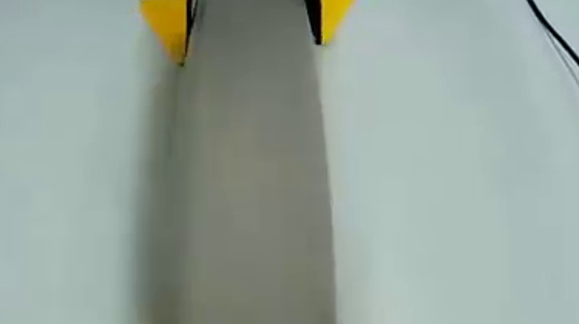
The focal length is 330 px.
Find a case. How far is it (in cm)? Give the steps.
Position in the image: (246, 224)
Opposite edges: (172, 232), (332, 232)
Size in pixels = 332 - 172 = 160 px
True size ~ 5.3 cm
Distance from the camera = focal length * true size / size in pixels = 330 * 5.3 / 160 = 10.9 cm
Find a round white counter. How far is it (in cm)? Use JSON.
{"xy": [459, 193], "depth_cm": 12.9}
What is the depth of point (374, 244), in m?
0.123
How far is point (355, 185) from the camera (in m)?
0.130
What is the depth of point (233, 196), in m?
0.106
